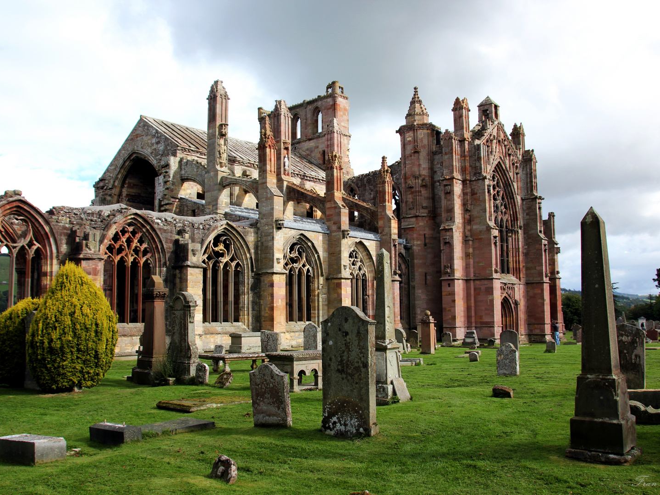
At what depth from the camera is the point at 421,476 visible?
5.36 metres

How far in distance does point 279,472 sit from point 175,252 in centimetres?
1404

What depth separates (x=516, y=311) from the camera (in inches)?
1235

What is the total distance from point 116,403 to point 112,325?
2.29m

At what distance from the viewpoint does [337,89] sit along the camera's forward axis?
36.3m

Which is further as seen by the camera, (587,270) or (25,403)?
(25,403)

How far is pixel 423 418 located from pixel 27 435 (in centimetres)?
513

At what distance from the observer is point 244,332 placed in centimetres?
1848

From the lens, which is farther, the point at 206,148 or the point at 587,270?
the point at 206,148

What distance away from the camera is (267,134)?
875 inches

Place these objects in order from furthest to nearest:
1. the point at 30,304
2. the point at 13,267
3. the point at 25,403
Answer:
1. the point at 13,267
2. the point at 30,304
3. the point at 25,403

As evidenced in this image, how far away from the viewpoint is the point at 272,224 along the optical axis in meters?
21.4

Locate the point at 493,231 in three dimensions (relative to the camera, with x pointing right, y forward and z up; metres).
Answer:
(8.84, 29.48, 0.88)

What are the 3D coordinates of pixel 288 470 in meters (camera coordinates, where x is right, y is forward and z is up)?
(-0.43, 5.65, -2.32)

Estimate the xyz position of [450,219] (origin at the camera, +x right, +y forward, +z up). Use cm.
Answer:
(644, 2914, 151)

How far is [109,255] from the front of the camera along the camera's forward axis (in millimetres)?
17267

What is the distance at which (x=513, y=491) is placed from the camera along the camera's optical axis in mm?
4894

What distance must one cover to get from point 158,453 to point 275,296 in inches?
585

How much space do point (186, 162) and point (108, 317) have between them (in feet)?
47.5

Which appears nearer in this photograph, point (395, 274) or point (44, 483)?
point (44, 483)

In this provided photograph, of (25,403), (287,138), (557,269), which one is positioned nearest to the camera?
(25,403)

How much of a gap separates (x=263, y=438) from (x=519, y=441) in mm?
3124

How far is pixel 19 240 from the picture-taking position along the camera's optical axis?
15530 mm
